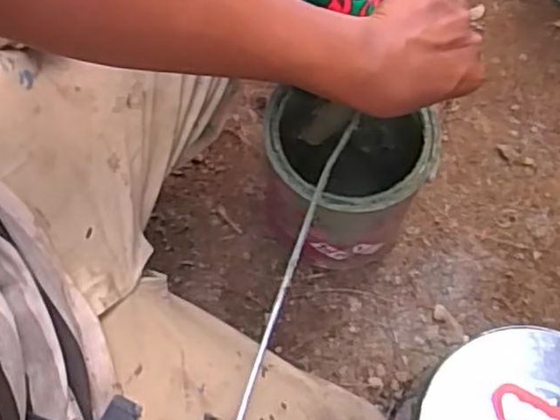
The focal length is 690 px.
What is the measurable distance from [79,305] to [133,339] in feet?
0.17

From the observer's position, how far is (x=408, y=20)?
46.4 centimetres

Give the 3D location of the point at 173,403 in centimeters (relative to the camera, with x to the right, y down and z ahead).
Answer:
(-7.7, 14.0, 50.6)

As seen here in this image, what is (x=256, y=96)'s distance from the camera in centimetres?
87.4

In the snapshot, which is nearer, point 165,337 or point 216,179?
point 165,337

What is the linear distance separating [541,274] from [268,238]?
1.044 feet

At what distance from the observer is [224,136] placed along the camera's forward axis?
2.809ft

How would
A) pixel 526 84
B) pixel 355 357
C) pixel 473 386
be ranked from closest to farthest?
pixel 473 386
pixel 355 357
pixel 526 84

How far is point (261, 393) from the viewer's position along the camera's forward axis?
1.853ft

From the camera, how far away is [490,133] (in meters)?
0.86

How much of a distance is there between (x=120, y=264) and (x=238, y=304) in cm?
29.2

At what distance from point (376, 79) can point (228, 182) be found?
409 millimetres

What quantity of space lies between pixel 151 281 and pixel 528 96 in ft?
1.90

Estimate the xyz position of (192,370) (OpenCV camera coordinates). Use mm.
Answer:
(-66, 120, 524)

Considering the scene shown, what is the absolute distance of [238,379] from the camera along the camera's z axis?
0.55 m

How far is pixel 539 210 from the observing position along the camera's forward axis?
82.9 centimetres

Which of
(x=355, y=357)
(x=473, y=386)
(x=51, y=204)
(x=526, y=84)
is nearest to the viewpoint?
(x=51, y=204)

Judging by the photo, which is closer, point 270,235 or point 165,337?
point 165,337

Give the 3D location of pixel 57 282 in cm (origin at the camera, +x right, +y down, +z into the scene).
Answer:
(-14.6, 4.7, 46.0)

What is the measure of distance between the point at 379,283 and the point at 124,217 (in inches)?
14.62

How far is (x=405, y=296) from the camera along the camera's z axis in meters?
0.79

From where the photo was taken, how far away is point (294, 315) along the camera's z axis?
782mm

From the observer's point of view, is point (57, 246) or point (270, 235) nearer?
point (57, 246)
